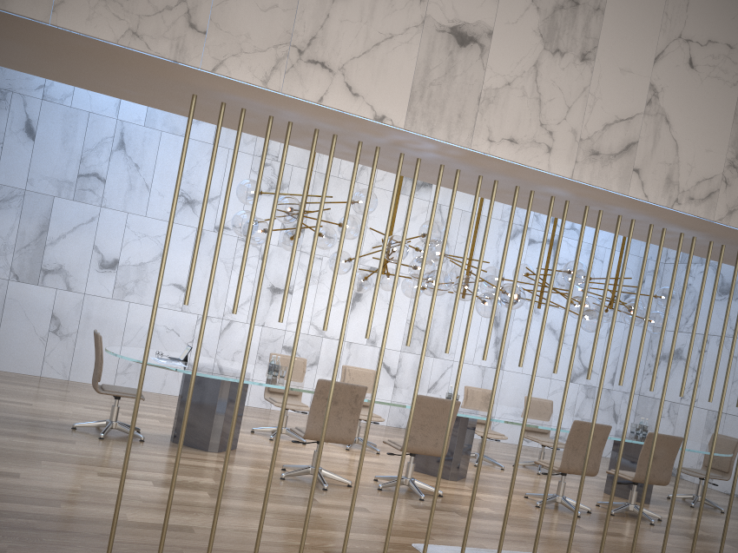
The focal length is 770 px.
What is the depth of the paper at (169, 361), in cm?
759.1
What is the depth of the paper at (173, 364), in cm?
737.7
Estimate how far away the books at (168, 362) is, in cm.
748.3
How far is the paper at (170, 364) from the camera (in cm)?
737.7
